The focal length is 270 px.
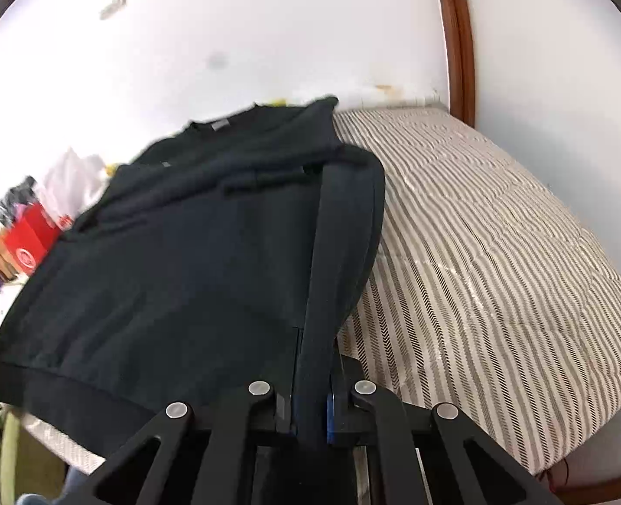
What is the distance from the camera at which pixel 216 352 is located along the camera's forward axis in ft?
0.57

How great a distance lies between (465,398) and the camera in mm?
132

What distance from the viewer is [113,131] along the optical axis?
532 mm

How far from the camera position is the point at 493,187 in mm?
275

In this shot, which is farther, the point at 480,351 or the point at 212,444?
the point at 480,351

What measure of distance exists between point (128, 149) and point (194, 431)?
0.77 m

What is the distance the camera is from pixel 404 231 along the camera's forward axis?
0.25 metres

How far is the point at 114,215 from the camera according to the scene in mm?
306

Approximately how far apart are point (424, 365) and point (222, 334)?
0.473 feet

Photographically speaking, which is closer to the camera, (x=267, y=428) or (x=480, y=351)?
(x=267, y=428)

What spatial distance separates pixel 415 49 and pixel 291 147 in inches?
19.20

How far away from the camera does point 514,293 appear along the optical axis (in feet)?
0.57

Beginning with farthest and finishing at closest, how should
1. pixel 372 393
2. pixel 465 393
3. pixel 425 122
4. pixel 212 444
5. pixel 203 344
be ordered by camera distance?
pixel 425 122 → pixel 203 344 → pixel 465 393 → pixel 372 393 → pixel 212 444

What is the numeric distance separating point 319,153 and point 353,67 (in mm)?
389

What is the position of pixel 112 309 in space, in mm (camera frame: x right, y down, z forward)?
(-195, 52, 206)

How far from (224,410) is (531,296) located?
233mm

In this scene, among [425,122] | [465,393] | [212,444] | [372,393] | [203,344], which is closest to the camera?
[212,444]

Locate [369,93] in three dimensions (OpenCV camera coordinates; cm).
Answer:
(13.7, -37.2, 53.8)

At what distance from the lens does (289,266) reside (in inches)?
8.09

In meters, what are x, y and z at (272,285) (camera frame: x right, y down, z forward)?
(-0.029, 0.025, 0.199)

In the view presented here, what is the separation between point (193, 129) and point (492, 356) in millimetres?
598

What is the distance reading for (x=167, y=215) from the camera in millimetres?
283

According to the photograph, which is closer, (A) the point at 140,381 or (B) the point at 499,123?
(A) the point at 140,381
